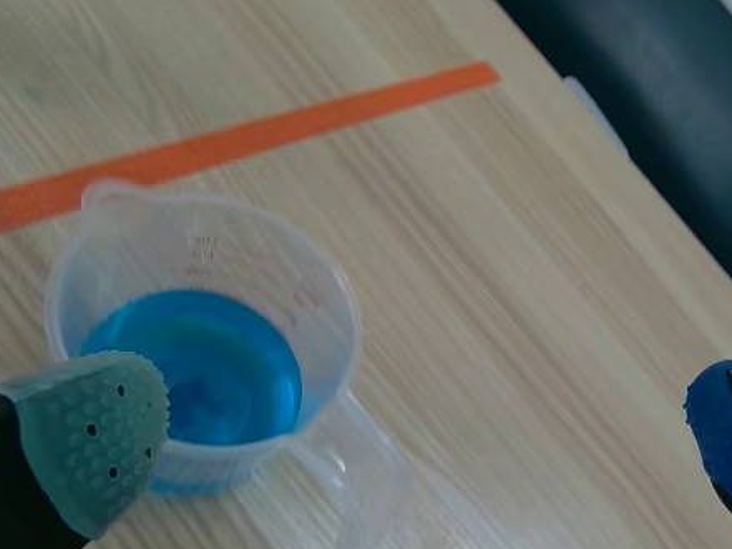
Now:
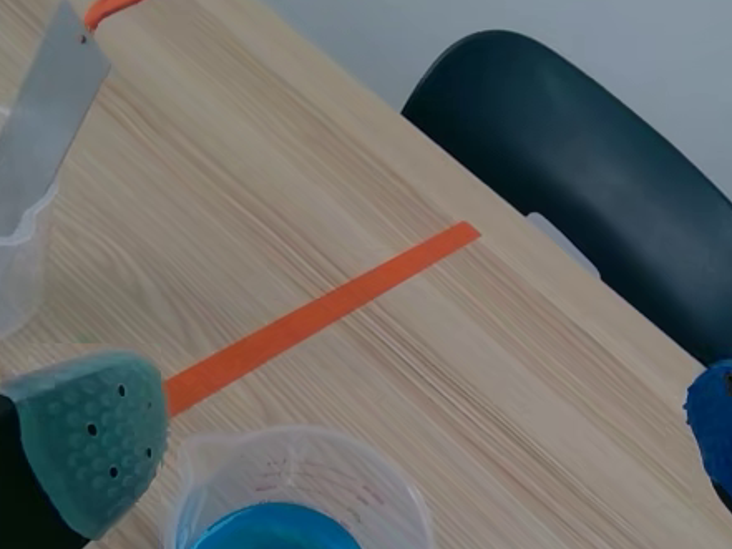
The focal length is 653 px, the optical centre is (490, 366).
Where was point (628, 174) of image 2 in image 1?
[678, 44]
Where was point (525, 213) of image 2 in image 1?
[562, 74]
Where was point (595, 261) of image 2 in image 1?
[625, 138]
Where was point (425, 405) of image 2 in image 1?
[403, 239]
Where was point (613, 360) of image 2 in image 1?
[619, 236]
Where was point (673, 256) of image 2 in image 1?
[709, 142]
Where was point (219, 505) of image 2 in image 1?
[141, 276]
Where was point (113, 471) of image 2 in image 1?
on the gripper
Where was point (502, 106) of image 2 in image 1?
out of view
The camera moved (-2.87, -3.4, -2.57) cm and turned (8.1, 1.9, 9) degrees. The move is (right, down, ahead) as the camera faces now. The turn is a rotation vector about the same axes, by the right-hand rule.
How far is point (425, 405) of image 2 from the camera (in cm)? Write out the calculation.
Match in image 1: (403, 239)
Lens distortion: small
Corrected for the turn = (403, 239) rotated by (-8.1, -1.9, -9) degrees = (371, 349)
Shift in y = 349 - 405 = -56 px
Pixels from centre = 349 - 366 = -17 px
Depth = (focal length * move down - pixels from centre * move ahead) / shift = (653 * (-3.4) - (-17) * (-2.57)) / (-56) = (-2220.2 - 43.69) / (-56) = -2263.89 / (-56) = 40.4 cm
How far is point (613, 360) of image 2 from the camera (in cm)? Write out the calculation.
Match in image 1: (619, 236)
Lens distortion: small
Corrected for the turn = (619, 236) rotated by (-8.1, -1.9, -9) degrees = (580, 314)
Shift in y = 314 - 360 = -46 px
Pixels from centre = 314 - 366 = -52 px
Depth = (focal length * move down - pixels from centre * move ahead) / shift = (653 * (-3.4) - (-52) * (-2.57)) / (-46) = (-2220.2 - 133.64) / (-46) = -2353.84 / (-46) = 51.2 cm
